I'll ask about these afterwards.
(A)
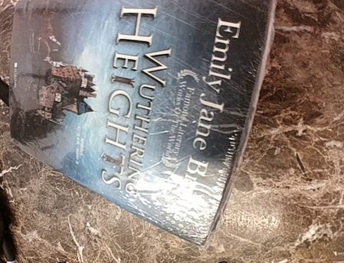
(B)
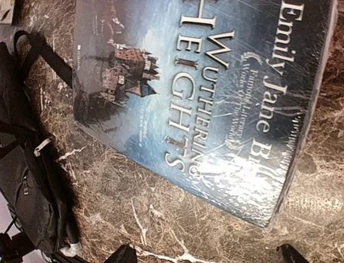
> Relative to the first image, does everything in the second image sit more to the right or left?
right
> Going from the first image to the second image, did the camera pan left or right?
left
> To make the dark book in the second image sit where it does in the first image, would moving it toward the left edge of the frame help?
yes
